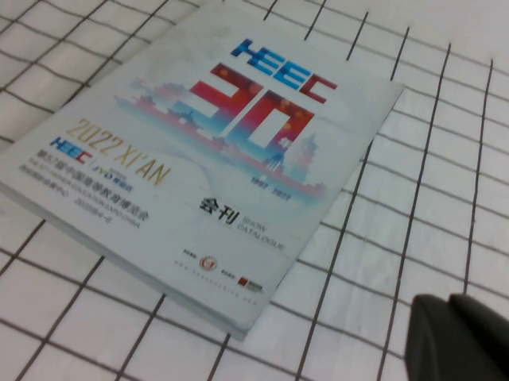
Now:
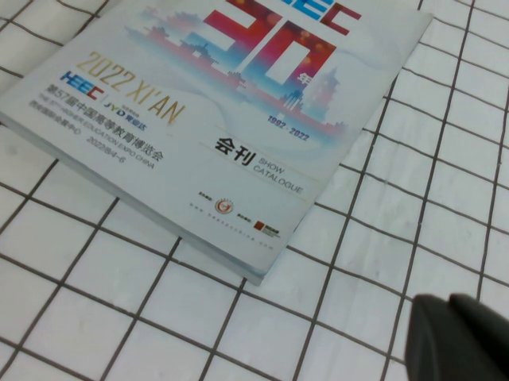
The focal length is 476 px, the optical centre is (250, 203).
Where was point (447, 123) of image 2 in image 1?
[421, 184]
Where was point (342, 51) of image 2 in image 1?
[320, 118]
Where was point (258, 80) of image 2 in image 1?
[241, 144]
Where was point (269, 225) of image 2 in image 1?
[252, 281]
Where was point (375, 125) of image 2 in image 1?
[353, 186]
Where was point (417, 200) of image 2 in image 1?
[396, 257]
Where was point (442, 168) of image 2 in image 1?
[418, 226]
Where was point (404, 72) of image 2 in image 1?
[379, 137]
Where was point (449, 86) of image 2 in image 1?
[422, 150]
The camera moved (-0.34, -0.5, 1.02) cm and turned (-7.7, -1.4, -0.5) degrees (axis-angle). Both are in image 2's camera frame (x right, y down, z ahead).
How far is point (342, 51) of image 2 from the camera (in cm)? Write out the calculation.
Same point in image 1: (320, 118)
Lens distortion: small
With the camera's turn undone = (320, 118) rotated by (7.7, 1.4, 0.5) degrees = (336, 50)
Disparity in x = 336 - 342 = -6 px, too small to triangulate
Depth ~ 39.5 cm
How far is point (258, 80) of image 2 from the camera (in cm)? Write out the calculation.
Same point in image 1: (241, 144)
Lens distortion: small
With the camera's turn undone = (241, 144) rotated by (7.7, 1.4, 0.5) degrees = (253, 78)
Disparity in x = 253 - 258 = -5 px, too small to triangulate
Depth ~ 36.4 cm
